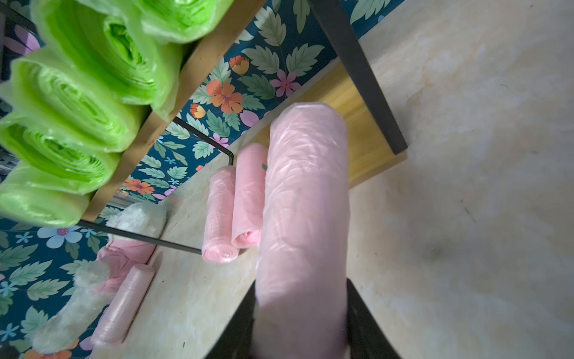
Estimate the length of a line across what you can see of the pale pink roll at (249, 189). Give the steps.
Physical size ≈ 13.5 cm
Endpoints: (245, 247), (253, 143)
Apparent size = √((253 − 245)² + (247 − 143)²) = 104 px
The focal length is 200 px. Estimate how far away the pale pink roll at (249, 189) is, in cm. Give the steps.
Depth = focal length × physical size / apparent size = 200 × 13.5 / 104 = 26.0 cm
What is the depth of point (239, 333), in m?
0.07
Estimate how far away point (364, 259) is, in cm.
18.0
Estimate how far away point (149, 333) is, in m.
0.37
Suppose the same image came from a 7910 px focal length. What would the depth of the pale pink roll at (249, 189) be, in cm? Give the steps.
Depth = focal length × physical size / apparent size = 7910 × 13.5 / 104 = 1026.8 cm
